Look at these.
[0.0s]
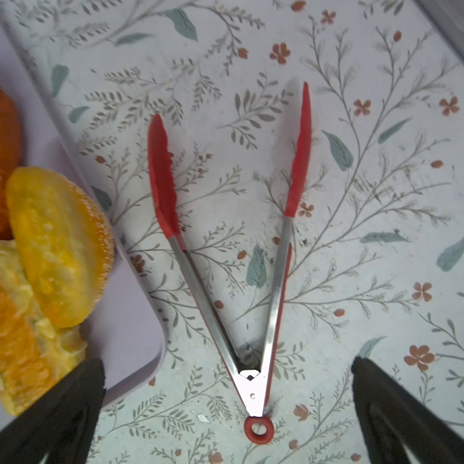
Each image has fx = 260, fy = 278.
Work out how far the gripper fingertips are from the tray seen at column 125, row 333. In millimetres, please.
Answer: 165 millimeters
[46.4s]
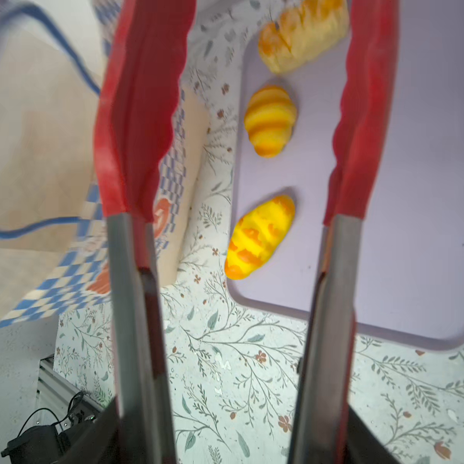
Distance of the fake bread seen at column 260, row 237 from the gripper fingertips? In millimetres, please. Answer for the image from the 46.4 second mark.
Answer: 236 millimeters
